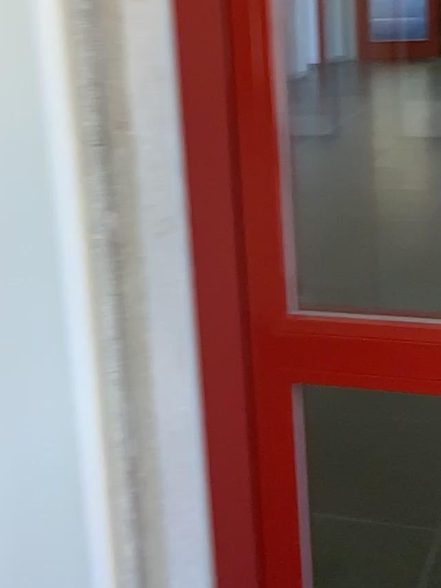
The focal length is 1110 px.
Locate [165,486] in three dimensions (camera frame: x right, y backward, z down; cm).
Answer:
(-7, -153, 26)

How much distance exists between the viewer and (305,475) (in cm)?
162

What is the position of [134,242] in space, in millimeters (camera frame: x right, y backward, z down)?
(-111, -1429, -67)

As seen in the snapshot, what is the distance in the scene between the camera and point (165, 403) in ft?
4.90

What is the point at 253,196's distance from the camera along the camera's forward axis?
1.44 meters

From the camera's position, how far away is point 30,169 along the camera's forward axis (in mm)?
1351

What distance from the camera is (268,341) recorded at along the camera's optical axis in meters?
1.48

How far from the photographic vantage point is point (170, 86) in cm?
139

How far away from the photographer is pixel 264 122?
140 centimetres

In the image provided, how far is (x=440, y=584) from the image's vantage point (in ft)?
9.18

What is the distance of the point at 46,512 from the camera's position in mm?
1437
